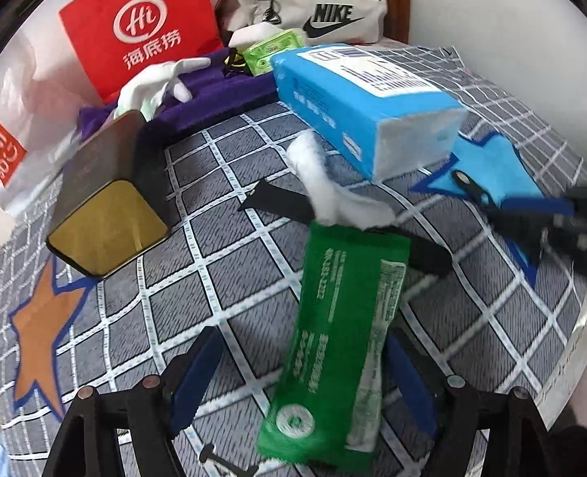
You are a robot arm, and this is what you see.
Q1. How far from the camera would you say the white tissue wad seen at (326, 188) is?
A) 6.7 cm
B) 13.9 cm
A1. B

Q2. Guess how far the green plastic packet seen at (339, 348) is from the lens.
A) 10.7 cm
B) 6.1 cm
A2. A

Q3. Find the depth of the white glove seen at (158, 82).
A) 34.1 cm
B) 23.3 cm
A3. B

